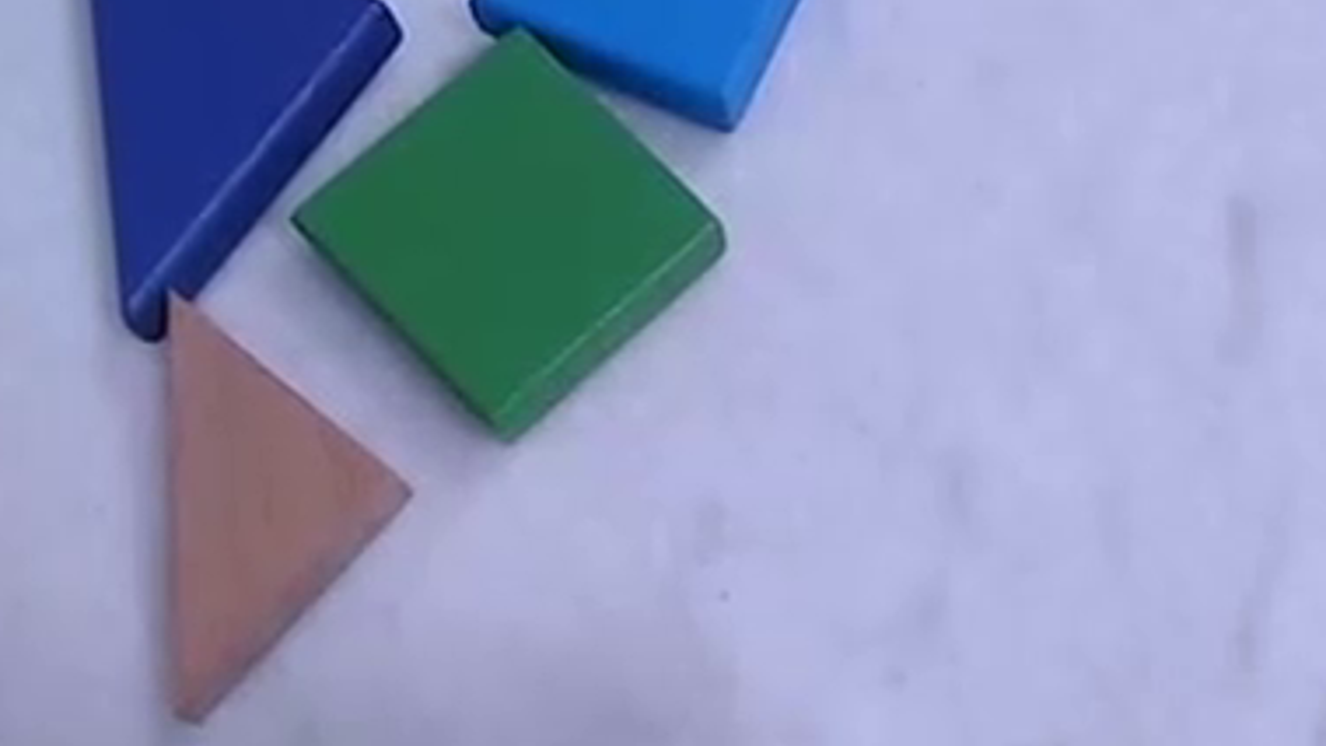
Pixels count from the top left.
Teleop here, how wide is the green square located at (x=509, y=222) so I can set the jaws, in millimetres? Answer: 35
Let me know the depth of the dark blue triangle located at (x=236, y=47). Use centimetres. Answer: 19.1
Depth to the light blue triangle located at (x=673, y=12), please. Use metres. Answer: 0.192
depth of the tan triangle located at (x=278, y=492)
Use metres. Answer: 0.179
